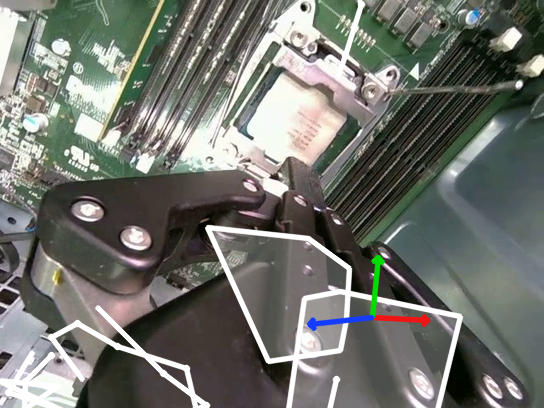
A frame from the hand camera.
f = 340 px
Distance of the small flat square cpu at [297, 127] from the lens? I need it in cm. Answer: Around 18.2 cm
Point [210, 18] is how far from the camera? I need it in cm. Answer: Around 16.3 cm
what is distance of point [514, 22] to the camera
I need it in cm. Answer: Around 16.6 cm
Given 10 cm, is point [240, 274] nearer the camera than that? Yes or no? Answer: Yes
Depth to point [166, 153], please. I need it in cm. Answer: Around 19.1 cm
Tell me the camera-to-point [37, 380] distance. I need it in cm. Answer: Around 16.4 cm
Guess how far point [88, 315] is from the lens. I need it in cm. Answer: Around 6.7 cm
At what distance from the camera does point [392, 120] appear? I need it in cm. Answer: Around 18.8 cm
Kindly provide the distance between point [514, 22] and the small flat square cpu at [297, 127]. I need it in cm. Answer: Around 11.9 cm
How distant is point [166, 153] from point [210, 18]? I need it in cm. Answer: Around 7.4 cm
